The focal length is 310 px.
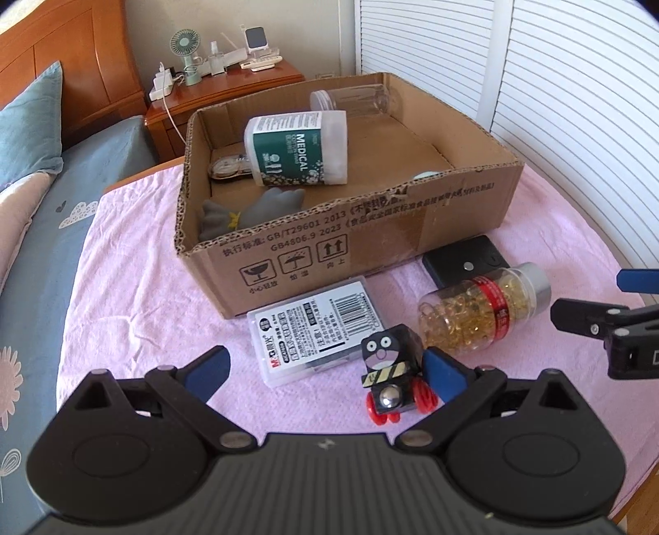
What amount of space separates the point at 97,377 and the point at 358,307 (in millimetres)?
161

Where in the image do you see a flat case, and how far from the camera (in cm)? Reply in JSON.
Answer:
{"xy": [317, 329], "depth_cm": 19.5}

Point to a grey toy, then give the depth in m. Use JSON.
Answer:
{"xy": [251, 212], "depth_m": 0.202}

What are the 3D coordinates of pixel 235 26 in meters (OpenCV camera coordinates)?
(-0.334, -0.933, 0.828)

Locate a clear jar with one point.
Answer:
[354,99]

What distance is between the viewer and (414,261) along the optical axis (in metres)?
0.23

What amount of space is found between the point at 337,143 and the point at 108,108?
3.194 feet

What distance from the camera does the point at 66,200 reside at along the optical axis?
50.8 centimetres

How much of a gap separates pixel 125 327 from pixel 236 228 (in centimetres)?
13.1

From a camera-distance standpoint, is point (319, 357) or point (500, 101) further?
point (500, 101)

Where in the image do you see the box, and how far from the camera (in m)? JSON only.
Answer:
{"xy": [371, 247], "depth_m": 0.202}

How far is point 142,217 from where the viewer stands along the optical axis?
0.30 meters

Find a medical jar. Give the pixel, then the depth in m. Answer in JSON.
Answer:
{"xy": [297, 150], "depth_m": 0.230}

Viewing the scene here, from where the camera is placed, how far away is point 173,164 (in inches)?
14.20

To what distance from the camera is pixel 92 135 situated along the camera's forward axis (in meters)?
0.73

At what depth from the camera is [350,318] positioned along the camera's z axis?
0.655ft

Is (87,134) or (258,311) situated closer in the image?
(258,311)

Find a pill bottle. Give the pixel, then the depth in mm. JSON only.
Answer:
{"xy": [482, 313], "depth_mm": 159}

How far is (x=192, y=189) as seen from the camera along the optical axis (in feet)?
0.69

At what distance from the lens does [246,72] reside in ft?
2.63

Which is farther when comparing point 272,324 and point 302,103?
point 302,103

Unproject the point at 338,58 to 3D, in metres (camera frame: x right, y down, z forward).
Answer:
(0.060, -0.930, 1.072)

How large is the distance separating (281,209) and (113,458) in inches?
6.98
